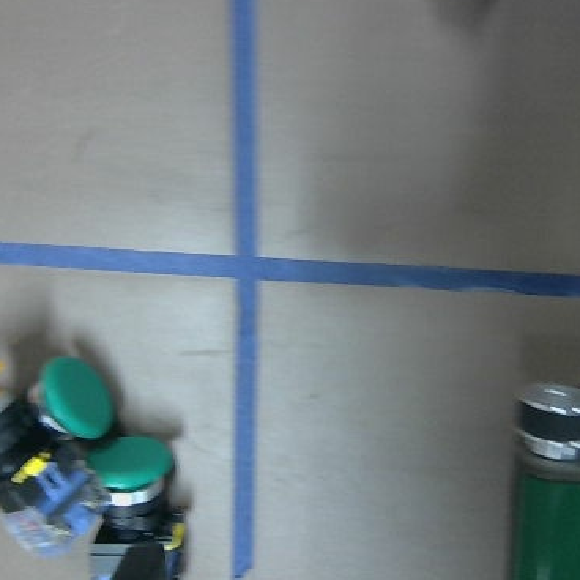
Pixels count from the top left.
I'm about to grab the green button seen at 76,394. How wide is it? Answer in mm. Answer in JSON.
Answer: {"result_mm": 38}
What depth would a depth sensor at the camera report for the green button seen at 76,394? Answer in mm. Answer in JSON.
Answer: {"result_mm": 312}
